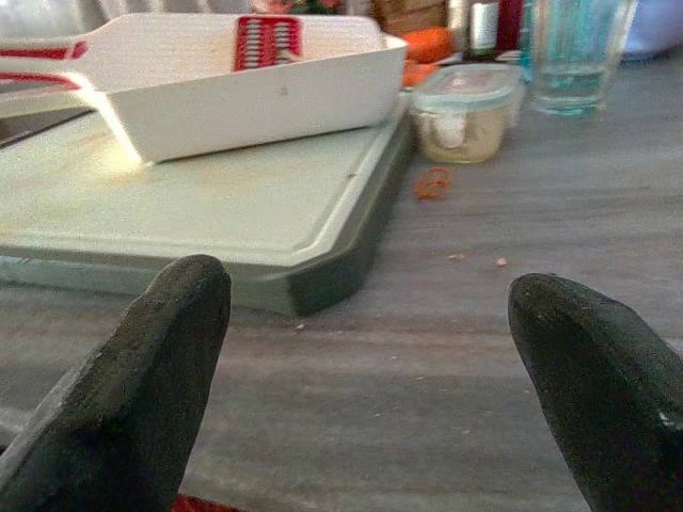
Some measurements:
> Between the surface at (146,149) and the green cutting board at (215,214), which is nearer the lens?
the green cutting board at (215,214)
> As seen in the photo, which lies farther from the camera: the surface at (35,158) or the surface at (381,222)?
the surface at (35,158)
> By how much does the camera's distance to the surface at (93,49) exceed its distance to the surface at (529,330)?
20.4 centimetres
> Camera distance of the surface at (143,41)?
30.3 centimetres
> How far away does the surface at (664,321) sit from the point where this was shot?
16.0 centimetres
